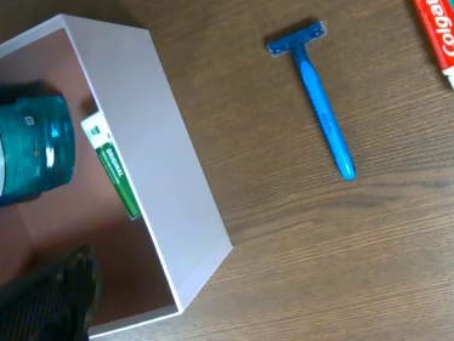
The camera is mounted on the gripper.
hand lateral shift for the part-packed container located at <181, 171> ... Left 8 cm
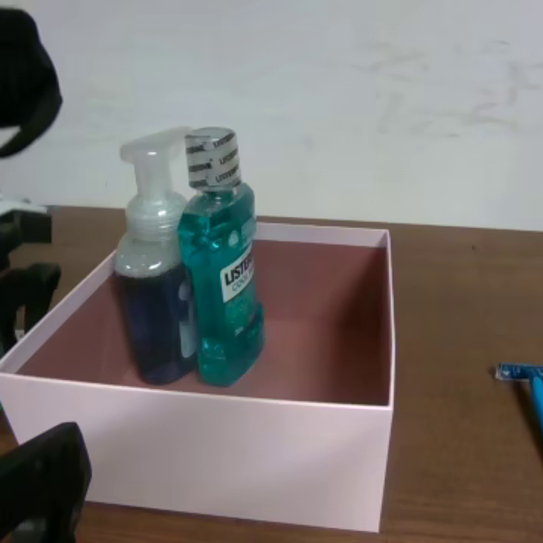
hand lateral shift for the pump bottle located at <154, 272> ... Left 11 cm
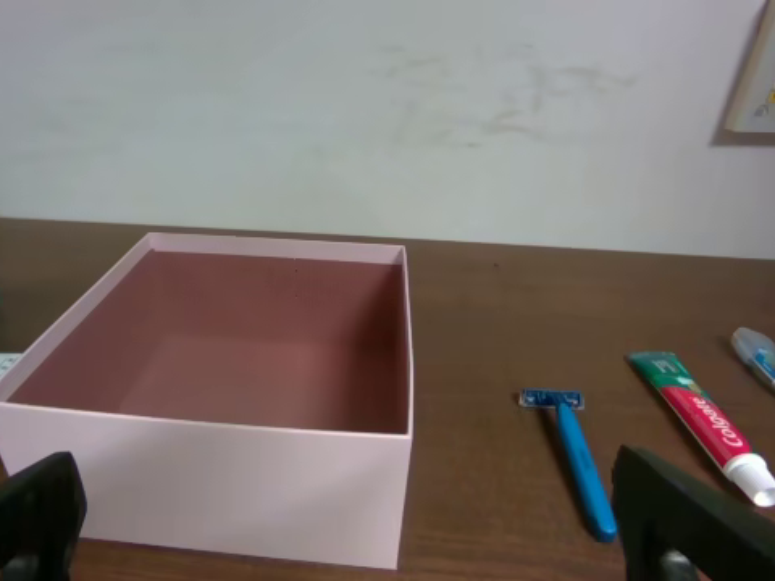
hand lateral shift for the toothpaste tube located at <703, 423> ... Right 23 cm
